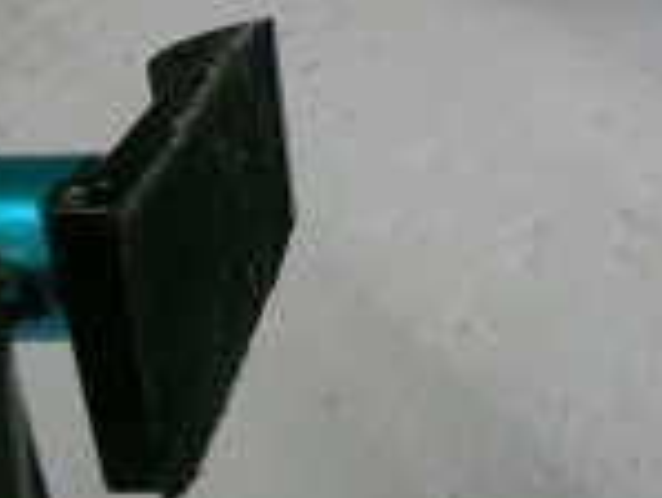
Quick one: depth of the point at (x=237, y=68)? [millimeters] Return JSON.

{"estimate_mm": 102}

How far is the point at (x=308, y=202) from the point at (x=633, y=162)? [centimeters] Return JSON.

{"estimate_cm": 7.0}

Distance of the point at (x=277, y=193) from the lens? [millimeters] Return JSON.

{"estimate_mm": 121}

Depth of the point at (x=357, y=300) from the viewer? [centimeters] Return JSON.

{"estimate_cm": 19.1}

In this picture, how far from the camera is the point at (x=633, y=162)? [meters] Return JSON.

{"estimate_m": 0.203}

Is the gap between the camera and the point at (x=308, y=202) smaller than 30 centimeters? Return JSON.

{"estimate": true}

